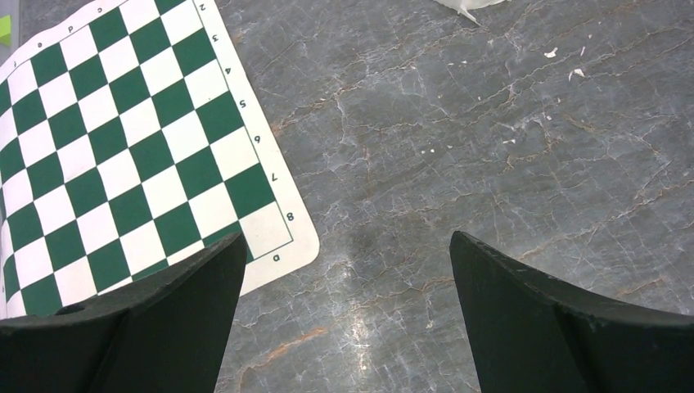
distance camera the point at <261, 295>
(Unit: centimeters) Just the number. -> 28.7
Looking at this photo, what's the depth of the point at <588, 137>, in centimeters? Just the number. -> 26.0
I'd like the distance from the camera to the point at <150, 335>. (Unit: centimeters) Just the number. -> 7.8
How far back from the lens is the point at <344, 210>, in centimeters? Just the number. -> 28.5
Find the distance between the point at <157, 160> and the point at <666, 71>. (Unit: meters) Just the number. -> 0.416
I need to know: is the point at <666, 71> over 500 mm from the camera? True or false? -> false
